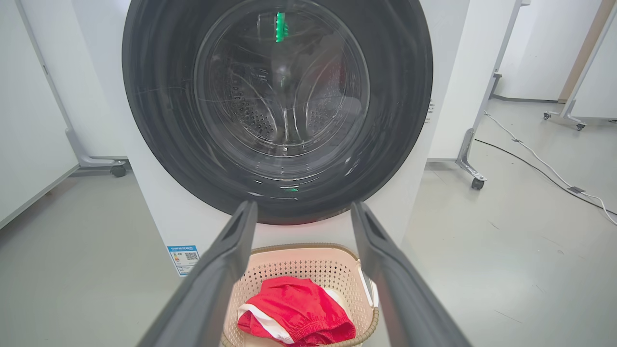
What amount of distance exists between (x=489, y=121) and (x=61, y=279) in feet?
9.31

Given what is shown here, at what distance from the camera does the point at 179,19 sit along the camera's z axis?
31.4cm

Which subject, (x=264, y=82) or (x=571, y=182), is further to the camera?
(x=571, y=182)

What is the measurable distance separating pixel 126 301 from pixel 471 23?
4.642 ft

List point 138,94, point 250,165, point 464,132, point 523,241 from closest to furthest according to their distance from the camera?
1. point 138,94
2. point 250,165
3. point 523,241
4. point 464,132

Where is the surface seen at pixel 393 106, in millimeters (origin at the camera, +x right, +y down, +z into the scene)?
(133, -130, 378)

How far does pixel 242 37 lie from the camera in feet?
1.21

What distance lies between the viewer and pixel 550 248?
0.77 metres

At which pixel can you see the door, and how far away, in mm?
(276, 106), 442 mm

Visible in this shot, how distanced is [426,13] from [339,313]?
0.55 metres

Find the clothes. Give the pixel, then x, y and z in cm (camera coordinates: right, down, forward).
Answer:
(294, 313), at (-3.1, 23.5, 43.5)

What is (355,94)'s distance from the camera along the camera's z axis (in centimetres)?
41.3

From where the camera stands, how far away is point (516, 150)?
151.7 centimetres

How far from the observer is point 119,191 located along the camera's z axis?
0.96 meters

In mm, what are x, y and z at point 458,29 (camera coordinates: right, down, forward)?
(235, -253, 363)

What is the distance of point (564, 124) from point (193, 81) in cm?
318.4

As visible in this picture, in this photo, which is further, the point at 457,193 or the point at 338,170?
the point at 457,193

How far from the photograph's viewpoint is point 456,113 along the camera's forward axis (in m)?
1.05

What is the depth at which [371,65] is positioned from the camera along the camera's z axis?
0.36m
